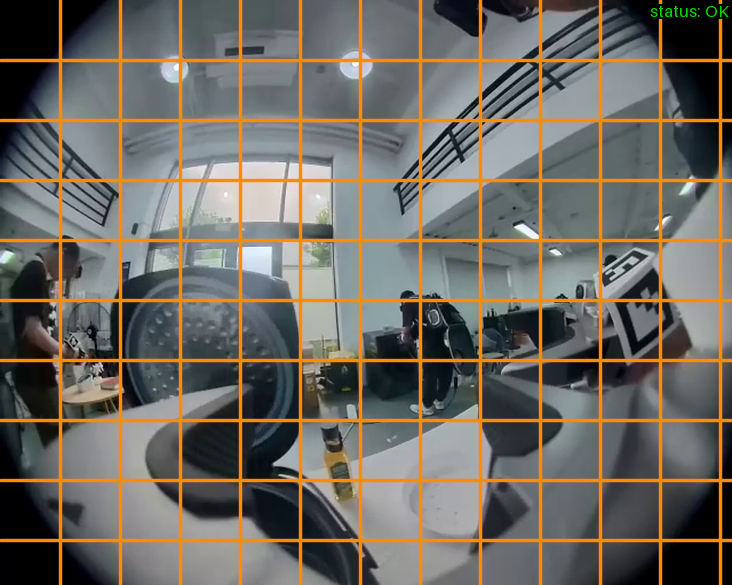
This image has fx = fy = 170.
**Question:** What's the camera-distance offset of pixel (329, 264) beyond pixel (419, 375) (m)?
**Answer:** It's 0.78 m deeper.

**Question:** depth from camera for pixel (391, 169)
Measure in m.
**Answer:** It's 3.30 m away.

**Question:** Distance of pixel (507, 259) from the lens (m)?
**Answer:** It's roughly 4.59 m from the lens.

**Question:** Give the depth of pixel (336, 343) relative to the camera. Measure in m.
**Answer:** Its depth is about 2.84 m.

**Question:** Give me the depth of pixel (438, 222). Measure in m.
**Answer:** It's roughly 2.35 m from the lens.

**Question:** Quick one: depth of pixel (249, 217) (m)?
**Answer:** 2.49 m.

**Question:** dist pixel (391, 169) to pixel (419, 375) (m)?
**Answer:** Approximately 4.05 m.

